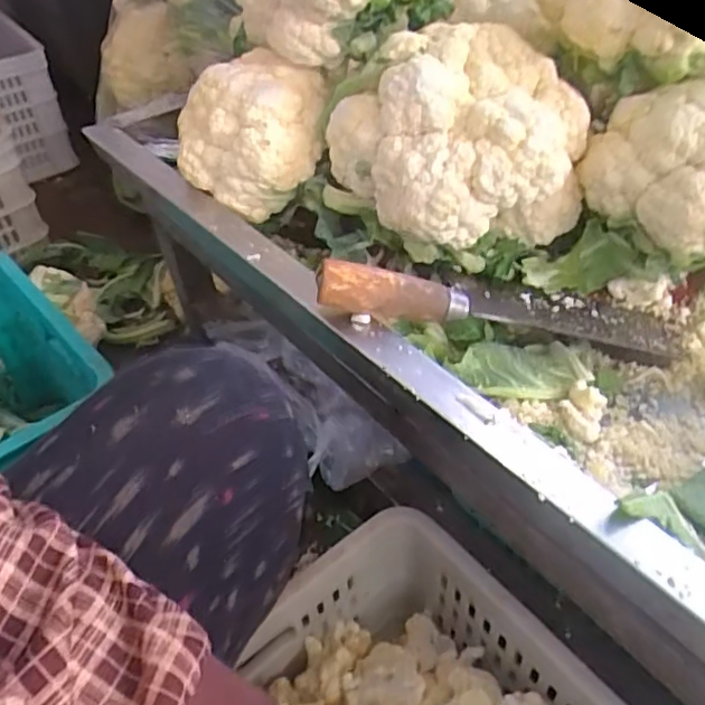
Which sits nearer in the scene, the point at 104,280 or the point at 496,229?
the point at 496,229

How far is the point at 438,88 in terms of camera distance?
0.455 metres

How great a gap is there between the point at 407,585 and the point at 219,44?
2.480ft

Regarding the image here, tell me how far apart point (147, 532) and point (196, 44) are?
84.0cm

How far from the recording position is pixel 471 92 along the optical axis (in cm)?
45.2

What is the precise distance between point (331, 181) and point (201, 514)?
271 mm

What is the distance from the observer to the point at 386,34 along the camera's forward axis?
0.484m

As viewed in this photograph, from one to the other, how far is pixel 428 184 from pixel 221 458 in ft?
0.760

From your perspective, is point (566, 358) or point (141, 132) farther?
point (141, 132)

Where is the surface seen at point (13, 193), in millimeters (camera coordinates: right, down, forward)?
(-600, -283, 1184)

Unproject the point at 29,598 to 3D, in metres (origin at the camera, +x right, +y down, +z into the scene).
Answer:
(-0.134, 0.102, 0.277)

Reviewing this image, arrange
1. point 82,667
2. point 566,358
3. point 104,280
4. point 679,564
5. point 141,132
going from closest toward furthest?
1. point 82,667
2. point 679,564
3. point 566,358
4. point 141,132
5. point 104,280

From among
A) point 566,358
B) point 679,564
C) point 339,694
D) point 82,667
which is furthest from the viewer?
point 339,694

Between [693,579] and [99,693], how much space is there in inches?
10.35

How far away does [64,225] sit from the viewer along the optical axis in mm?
1553

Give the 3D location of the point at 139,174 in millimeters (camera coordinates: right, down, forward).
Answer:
(-200, -167, 626)

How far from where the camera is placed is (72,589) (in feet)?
0.904

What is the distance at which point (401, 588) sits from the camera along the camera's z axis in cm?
52.2

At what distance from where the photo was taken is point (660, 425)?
17.93 inches

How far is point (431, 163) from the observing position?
451mm

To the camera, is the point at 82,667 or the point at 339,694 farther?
the point at 339,694

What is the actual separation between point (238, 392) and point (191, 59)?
816 millimetres

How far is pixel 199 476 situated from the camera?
13.57 inches
